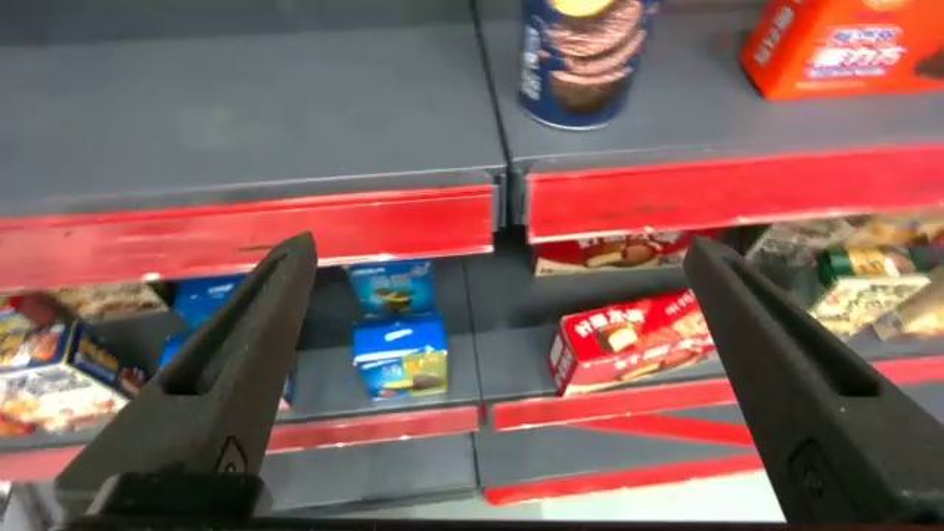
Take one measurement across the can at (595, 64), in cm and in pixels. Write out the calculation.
True size ≈ 6.8 cm
Edge pixels: (521, 64), (637, 64)
Apparent size = 637 − 521 = 116 px
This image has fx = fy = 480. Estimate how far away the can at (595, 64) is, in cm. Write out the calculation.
Depth = focal length × true size ÷ apparent size = 480 × 6.8 ÷ 116 = 28.1 cm
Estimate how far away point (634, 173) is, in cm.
28.9
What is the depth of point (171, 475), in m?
0.061
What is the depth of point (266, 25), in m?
0.339
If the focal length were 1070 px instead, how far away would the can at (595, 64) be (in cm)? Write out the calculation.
Depth = focal length × true size ÷ apparent size = 1070 × 6.8 ÷ 116 = 62.7 cm
